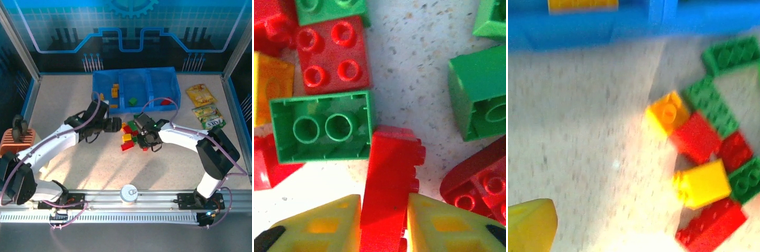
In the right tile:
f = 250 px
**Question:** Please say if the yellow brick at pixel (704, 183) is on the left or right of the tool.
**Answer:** For the yellow brick at pixel (704, 183), it's right.

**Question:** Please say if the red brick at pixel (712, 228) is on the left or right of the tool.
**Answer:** For the red brick at pixel (712, 228), it's right.

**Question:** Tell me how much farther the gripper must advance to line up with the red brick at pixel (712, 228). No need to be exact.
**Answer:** About 9 centimeters.

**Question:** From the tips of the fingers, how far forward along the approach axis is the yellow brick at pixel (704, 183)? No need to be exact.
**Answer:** 11 centimeters more.

